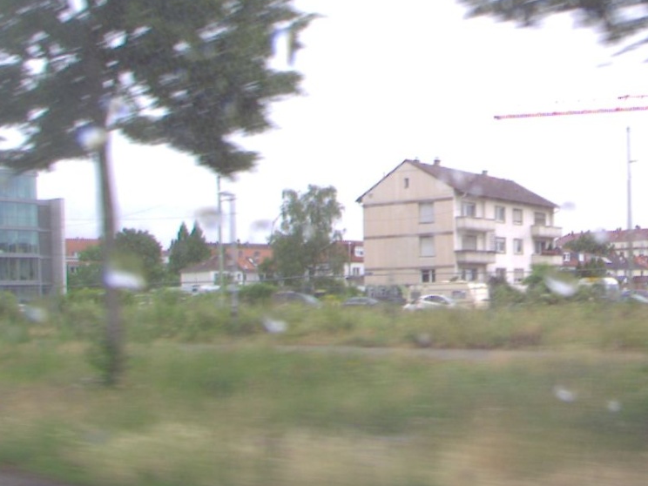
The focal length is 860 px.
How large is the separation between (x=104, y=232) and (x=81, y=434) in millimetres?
6105

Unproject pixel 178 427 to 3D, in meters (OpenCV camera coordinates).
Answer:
(-1.34, 1.71, 8.66)

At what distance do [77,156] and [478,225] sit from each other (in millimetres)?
60928

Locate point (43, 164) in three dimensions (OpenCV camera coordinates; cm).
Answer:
(-436, -118, 1541)

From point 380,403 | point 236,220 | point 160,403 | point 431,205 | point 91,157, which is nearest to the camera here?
point 380,403

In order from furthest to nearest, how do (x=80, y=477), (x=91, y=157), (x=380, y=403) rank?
(x=91, y=157) → (x=380, y=403) → (x=80, y=477)

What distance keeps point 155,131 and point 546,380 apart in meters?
9.52

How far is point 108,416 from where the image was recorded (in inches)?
412

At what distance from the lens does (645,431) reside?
779 centimetres

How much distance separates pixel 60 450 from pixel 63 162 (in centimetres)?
721

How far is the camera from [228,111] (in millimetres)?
14347

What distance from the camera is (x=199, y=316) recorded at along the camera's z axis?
29.5 meters

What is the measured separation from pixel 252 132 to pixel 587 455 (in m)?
9.36

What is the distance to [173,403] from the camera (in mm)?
12062

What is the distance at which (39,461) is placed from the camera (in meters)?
8.78

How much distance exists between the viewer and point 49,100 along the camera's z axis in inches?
585

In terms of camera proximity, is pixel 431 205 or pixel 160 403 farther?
pixel 431 205

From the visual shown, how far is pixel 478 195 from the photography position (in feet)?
241

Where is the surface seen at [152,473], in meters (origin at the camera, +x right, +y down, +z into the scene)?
(-1.41, 1.90, 7.71)

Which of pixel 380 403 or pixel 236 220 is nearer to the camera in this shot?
pixel 380 403

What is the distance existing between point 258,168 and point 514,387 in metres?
6.77

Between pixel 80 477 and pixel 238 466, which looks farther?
pixel 80 477

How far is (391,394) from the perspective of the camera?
1062 centimetres
